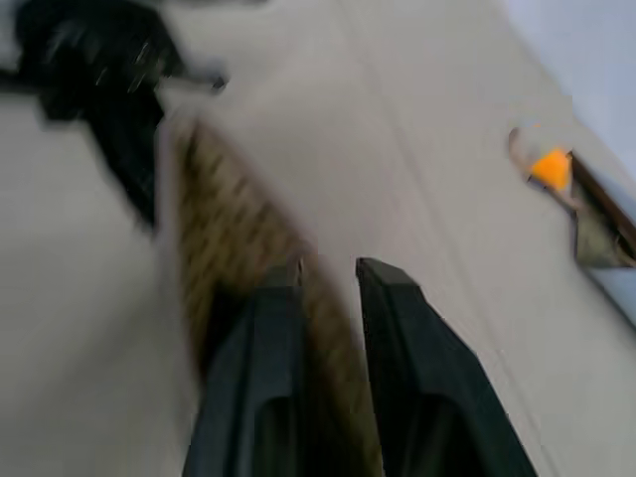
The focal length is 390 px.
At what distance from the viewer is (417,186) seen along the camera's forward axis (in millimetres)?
372

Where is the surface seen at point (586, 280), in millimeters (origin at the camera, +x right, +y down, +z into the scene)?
(273, 43, 386)

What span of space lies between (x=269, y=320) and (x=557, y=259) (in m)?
0.41

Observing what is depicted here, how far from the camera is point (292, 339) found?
65mm

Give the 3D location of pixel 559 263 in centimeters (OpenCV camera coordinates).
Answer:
(24.5, 2.6, 38.5)

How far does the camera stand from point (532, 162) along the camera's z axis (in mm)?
459

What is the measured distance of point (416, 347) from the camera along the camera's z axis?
6.4cm

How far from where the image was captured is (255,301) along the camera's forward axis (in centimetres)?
7.3

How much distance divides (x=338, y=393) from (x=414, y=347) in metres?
0.06

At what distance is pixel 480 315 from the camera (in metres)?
0.32

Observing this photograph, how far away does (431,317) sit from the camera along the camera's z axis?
0.07 metres

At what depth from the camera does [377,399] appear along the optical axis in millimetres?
78

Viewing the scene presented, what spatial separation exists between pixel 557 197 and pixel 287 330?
1.560ft

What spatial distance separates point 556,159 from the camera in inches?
17.57

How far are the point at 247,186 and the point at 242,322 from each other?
86 millimetres

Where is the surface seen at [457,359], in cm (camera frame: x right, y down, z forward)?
(2.4, 2.0, 6.4)
